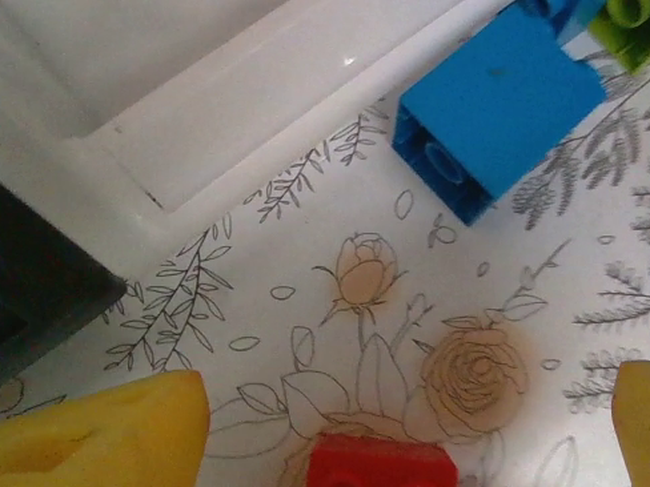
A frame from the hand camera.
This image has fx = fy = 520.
- Scanning this photo from bottom to top, which do you reach first, the small blue lego at <482, 119> or the red lego at <361, 478>?
= the red lego
- Asked to hand over the right-hand one of the two as seen in the picture, which would you give, the small blue lego at <482, 119> or the red lego at <361, 478>?
= the small blue lego
- If I crop a thin strip at a time from the left side, which of the red lego at <361, 478> or the small blue lego at <482, 119> stays in the picture longer?
= the small blue lego
